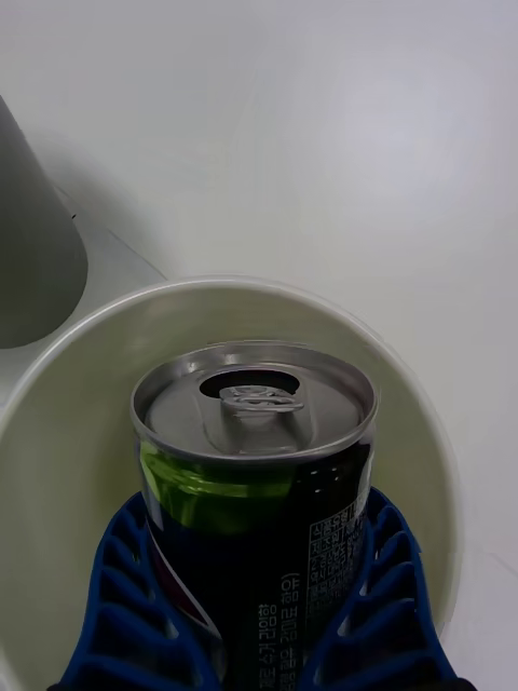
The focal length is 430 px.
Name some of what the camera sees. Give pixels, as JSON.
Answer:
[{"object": "can", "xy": [257, 476]}]

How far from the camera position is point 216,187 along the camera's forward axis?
1.480ft

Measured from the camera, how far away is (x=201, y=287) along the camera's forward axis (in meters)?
0.20

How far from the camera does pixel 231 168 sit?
457 mm

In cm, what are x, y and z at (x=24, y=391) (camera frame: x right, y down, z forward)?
(-9.9, 1.8, 18.1)

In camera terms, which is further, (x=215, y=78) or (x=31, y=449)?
(x=215, y=78)

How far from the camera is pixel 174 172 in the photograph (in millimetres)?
451

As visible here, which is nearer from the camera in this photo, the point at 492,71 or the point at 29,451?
the point at 29,451

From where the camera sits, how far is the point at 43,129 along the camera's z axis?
451 millimetres

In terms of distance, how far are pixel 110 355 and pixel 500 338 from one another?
40.0cm

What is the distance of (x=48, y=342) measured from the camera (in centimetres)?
40.6

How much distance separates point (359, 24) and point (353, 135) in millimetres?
156

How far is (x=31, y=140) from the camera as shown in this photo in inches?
17.75

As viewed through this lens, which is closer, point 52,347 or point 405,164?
point 52,347

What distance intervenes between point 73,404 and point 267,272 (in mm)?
263

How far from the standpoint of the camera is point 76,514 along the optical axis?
23.7 cm

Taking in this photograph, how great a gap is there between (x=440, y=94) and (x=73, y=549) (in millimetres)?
584

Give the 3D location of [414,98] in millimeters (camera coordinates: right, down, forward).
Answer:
(188, -293, 492)
